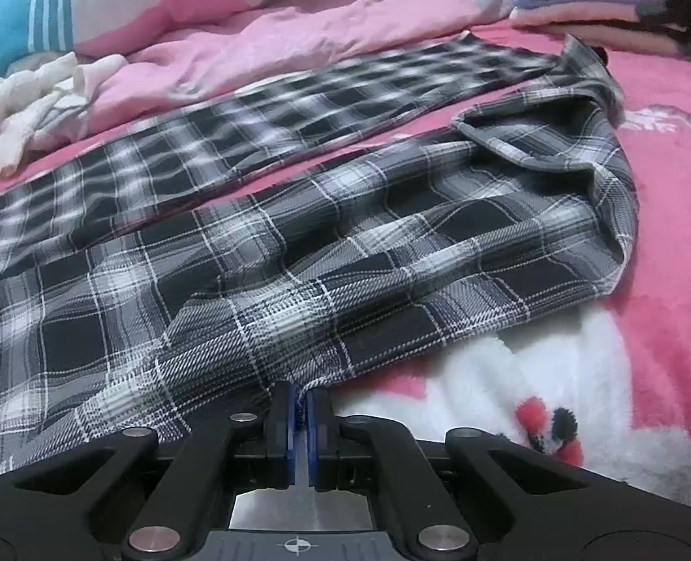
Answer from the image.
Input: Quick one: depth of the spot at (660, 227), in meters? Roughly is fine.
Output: 0.21 m.
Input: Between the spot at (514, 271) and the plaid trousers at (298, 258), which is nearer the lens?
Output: The spot at (514, 271).
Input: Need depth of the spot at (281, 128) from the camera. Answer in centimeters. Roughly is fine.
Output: 42 cm.
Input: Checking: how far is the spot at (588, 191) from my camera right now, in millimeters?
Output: 221 mm.
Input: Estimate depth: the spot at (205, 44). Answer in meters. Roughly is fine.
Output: 0.60 m.
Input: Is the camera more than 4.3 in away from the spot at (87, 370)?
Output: Yes.
